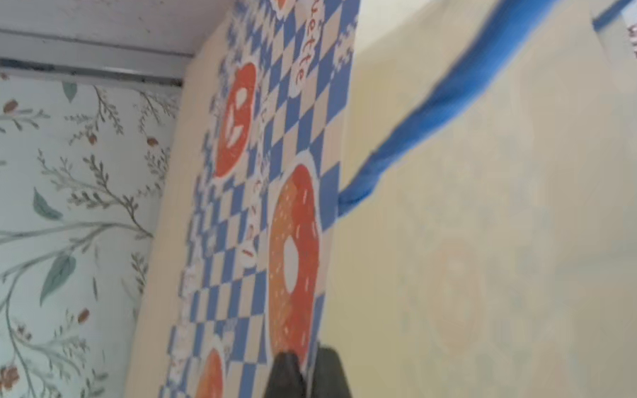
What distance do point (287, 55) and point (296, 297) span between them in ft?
0.240

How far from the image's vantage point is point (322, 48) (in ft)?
0.402

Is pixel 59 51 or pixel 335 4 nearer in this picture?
pixel 335 4

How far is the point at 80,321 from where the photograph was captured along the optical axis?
33.8 cm

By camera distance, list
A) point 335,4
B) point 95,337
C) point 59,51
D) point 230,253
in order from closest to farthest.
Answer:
point 335,4, point 230,253, point 95,337, point 59,51

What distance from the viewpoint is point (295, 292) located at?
10.8cm

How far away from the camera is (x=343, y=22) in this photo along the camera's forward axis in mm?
115

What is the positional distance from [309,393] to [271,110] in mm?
84

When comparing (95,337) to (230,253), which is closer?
(230,253)

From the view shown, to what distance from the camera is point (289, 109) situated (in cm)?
13.4

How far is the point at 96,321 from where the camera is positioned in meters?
0.342

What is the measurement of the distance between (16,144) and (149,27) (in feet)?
0.421

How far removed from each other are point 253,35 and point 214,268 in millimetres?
87

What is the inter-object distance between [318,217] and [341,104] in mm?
24

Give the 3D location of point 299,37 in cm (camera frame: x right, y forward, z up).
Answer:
(-0.6, 14.0, 4.7)

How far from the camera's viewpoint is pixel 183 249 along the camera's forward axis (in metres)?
0.224

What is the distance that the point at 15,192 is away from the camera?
0.337 m

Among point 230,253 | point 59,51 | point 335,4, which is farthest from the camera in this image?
point 59,51

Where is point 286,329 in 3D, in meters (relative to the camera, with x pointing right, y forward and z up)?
(-0.007, 0.108, -0.025)

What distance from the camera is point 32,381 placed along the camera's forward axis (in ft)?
1.060

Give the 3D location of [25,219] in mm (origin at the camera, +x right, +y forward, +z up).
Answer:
(-204, 336, -11)

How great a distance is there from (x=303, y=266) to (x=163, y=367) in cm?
13.6
